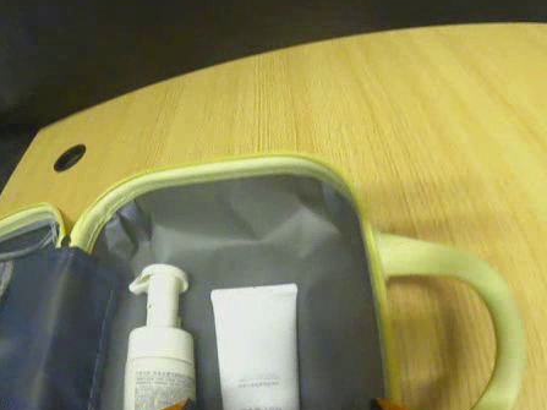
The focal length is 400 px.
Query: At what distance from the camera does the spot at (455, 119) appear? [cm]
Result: 34.0 centimetres from the camera.
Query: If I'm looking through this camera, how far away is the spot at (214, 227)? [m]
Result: Looks like 0.290 metres.
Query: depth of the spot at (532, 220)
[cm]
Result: Depth: 24.8 centimetres.
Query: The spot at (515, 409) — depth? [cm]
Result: Close to 16.5 centimetres.
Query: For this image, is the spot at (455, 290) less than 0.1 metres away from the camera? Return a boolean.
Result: False
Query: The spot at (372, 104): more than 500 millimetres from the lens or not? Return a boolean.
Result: False
